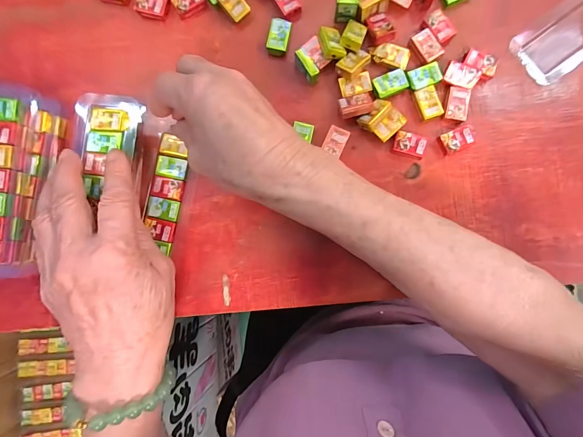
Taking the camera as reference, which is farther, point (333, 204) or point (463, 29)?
point (463, 29)

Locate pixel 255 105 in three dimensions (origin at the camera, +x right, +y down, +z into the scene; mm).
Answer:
(-22, -70, 198)

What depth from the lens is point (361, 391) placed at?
0.256 m

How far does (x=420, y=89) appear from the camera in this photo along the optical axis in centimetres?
25.5

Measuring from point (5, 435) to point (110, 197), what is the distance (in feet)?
2.046

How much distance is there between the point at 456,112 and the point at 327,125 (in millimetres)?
101

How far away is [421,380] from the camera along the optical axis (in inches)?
9.53

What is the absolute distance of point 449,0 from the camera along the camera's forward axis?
25.9 centimetres

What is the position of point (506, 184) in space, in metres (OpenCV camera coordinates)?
(0.172, -0.027, 0.256)

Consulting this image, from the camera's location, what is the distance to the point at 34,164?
24.7cm

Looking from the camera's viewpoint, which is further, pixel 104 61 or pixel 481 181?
pixel 104 61

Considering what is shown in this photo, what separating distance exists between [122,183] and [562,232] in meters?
0.331

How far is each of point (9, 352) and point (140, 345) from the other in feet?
1.823

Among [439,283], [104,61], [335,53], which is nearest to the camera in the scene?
[439,283]

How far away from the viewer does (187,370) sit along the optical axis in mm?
480

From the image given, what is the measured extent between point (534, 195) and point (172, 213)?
0.947 feet

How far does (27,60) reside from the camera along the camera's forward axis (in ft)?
0.932

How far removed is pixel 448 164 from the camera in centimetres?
25.8

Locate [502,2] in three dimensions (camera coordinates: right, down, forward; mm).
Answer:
(175, -179, 265)

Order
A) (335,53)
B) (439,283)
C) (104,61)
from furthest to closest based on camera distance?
(104,61) → (335,53) → (439,283)

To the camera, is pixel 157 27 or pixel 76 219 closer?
pixel 76 219

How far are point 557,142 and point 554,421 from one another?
20.1cm

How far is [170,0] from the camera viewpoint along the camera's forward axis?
270mm
